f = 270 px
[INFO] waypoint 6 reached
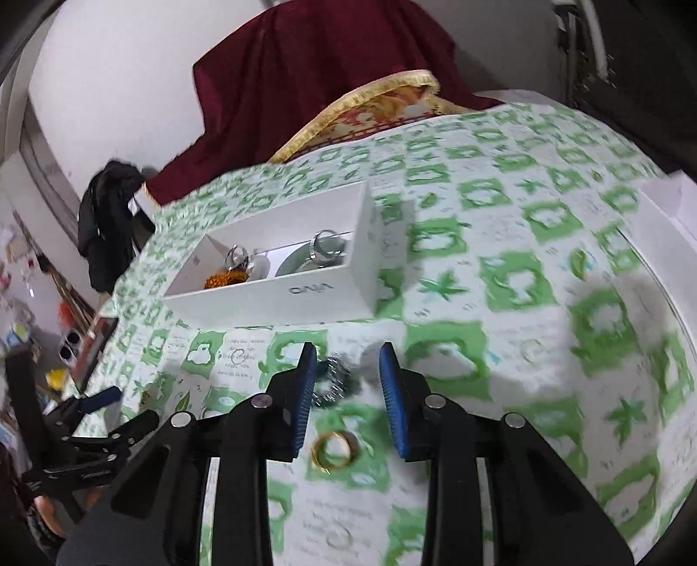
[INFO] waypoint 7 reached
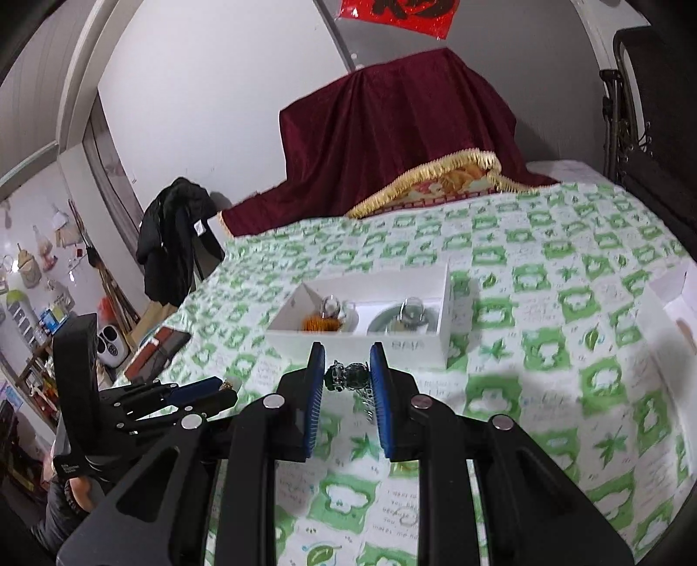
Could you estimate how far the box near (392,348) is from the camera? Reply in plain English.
21.4 cm.
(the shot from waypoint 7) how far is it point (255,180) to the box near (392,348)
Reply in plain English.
Estimated: 98.1 cm.
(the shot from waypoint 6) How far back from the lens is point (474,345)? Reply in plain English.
Around 12.4 cm.
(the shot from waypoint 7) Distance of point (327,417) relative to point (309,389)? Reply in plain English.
It's about 15.0 cm.
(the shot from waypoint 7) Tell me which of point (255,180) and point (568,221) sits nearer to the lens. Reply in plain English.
Point (568,221).
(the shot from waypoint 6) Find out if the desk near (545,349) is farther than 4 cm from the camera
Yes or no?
yes
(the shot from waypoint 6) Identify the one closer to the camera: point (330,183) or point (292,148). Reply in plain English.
Point (330,183), it seems.
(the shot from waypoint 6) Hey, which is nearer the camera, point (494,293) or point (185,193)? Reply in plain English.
Point (494,293) is the nearer one.
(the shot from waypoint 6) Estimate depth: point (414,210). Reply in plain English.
Its depth is about 21.6 cm.
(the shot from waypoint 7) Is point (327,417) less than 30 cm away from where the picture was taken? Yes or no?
yes
